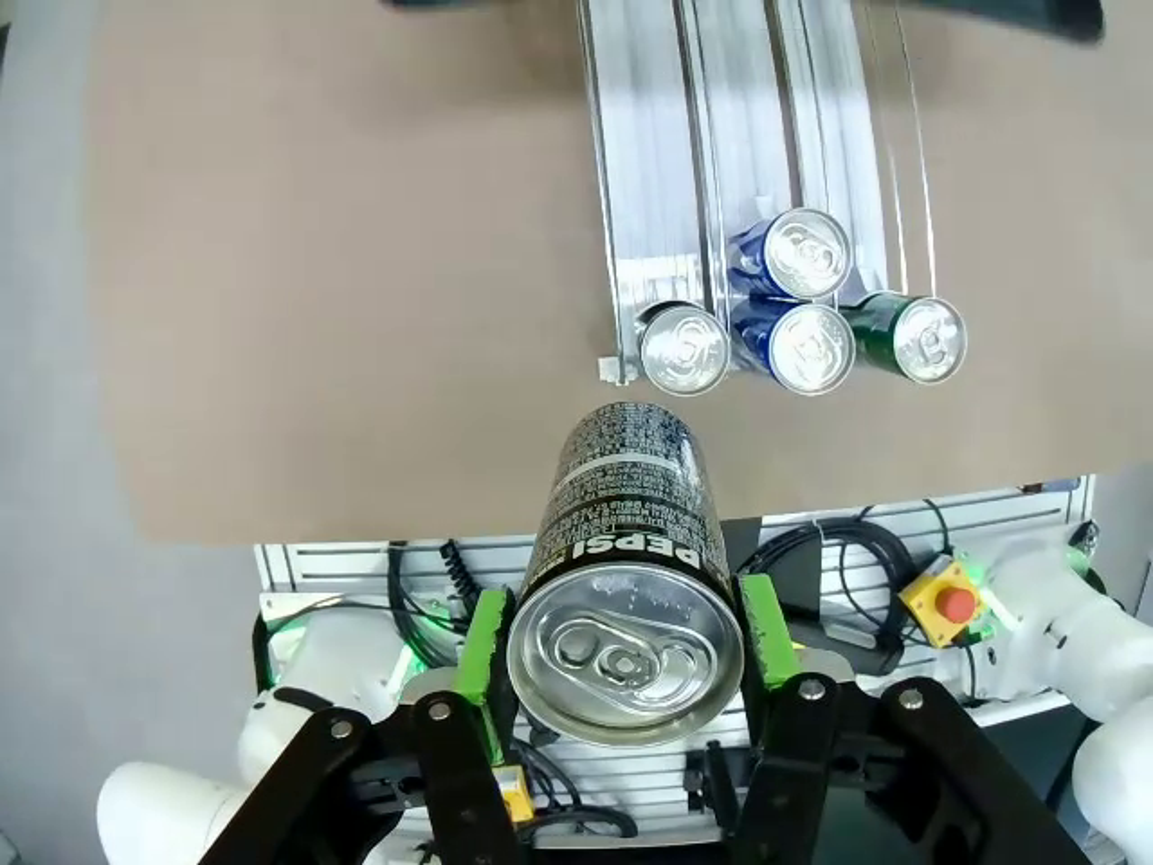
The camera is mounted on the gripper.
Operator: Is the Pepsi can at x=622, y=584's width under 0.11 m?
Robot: Yes
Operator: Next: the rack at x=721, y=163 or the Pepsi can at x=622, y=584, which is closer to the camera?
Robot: The Pepsi can
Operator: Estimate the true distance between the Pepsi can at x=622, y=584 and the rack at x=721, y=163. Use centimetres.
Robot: 41.4 cm
